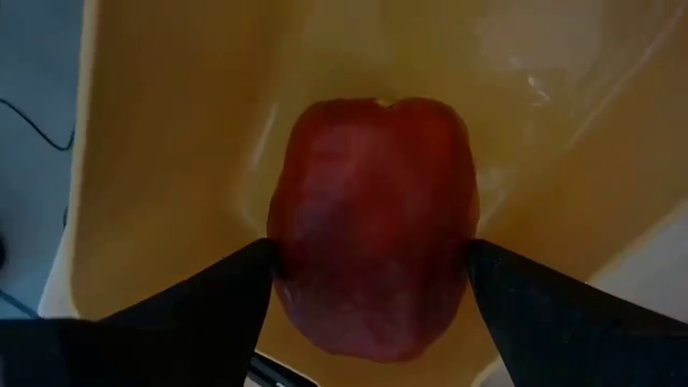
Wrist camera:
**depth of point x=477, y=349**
About 12.2 centimetres

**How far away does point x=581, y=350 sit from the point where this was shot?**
About 6.4 centimetres

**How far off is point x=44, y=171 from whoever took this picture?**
About 17.2 centimetres

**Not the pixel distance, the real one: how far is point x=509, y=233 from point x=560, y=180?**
About 2.7 centimetres

